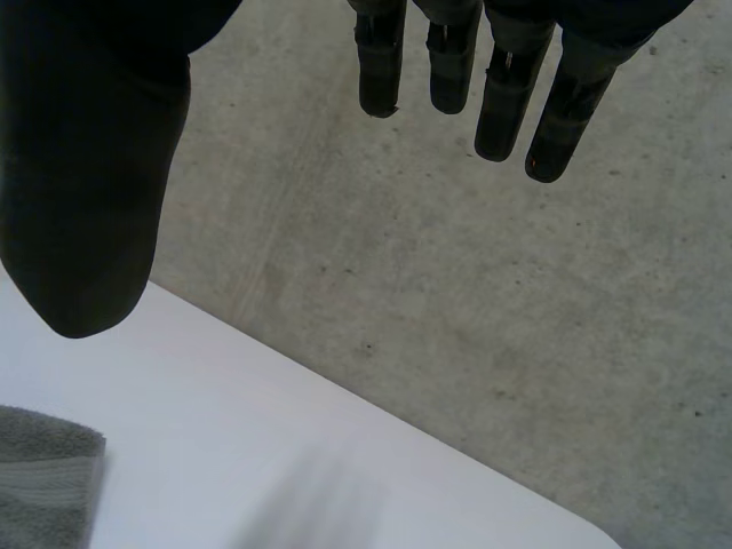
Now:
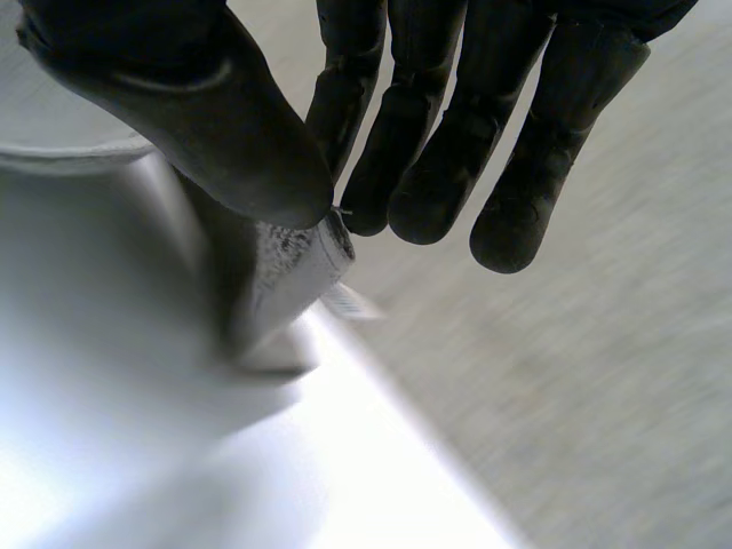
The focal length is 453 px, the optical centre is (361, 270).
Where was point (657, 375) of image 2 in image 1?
[599, 337]
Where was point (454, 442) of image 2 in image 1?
[465, 450]
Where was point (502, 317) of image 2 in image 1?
[466, 334]
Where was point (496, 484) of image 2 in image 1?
[512, 470]
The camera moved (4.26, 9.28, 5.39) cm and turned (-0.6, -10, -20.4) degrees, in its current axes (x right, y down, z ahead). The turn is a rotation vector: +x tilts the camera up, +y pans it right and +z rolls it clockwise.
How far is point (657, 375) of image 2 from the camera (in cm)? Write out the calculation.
Same point in image 1: (599, 337)
Lens distortion: small
Corrected for the turn = (599, 337) rotated by (0.6, 10, 20.4) degrees = (665, 442)
Disparity in y = 442 − 375 = 67 px
Pixels from centre = 442 − 270 = 172 px
Depth = (focal length × move down − pixels from centre × move ahead) / disparity = (453 × 9.28 − 172 × 5.39) / 67 = (4203.84 − 927.08) / 67 = 3276.76 / 67 = 48.9 cm
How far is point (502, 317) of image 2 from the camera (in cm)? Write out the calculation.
Same point in image 1: (466, 334)
Lens distortion: small
Corrected for the turn = (466, 334) rotated by (0.6, 10, 20.4) degrees = (521, 381)
Disparity in y = 381 − 317 = 64 px
Pixels from centre = 381 − 270 = 111 px
Depth = (focal length × move down − pixels from centre × move ahead) / disparity = (453 × 9.28 − 111 × 5.39) / 64 = (4203.84 − 598.29) / 64 = 3605.55 / 64 = 56.3 cm
